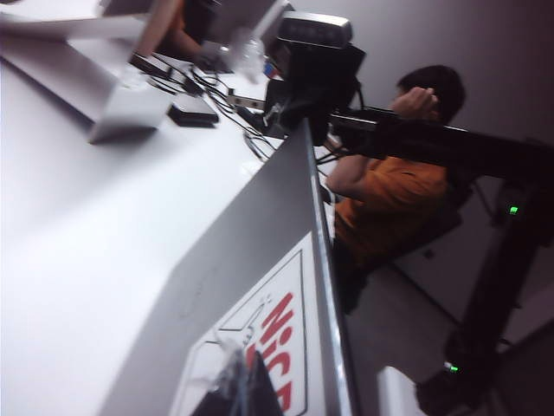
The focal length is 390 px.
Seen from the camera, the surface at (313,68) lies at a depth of 43.2 centimeters.
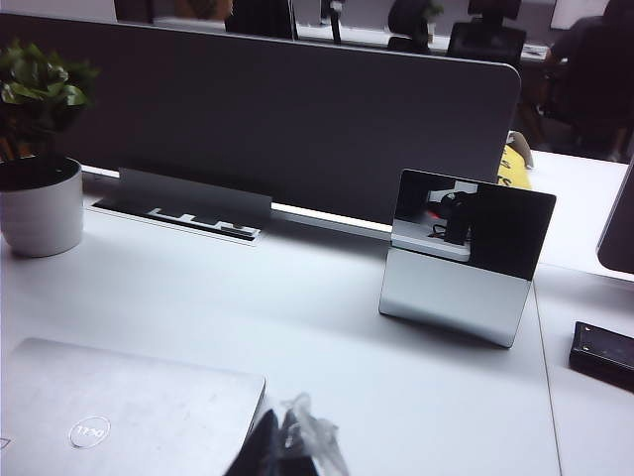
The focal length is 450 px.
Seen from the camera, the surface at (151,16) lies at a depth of 442.8 centimeters.
